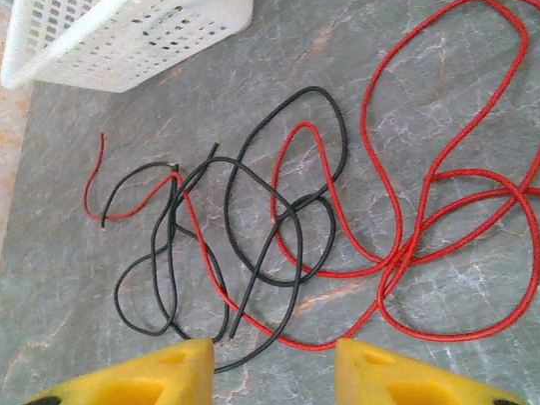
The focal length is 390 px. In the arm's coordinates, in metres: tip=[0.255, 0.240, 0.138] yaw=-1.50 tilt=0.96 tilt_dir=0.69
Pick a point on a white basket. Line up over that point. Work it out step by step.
White basket: at (94, 31)
Where the gripper would land: (438, 339)
Error right in the image: about -0.180 m
Error up in the image: about 0.205 m
Image right, in the arm's axes = (cos(yaw), sin(yaw)) = (cos(-1.50), sin(-1.50)) = (0.071, -0.997)
Image up, in the arm's axes = (-sin(yaw), cos(yaw)) = (0.997, 0.071)
Move = error right * image right + error up * image up = -0.180 * (0.071, -0.997) + 0.205 * (0.997, 0.071) = (0.192, 0.194) m
Target = tip + move = (0.255, 0.240) + (0.192, 0.194) = (0.447, 0.434) m
Length of the move = sqrt(0.192^2 + 0.194^2) = 0.273 m
Lined up before the move (within 0.02 m)? 0.273 >= 0.02, so no
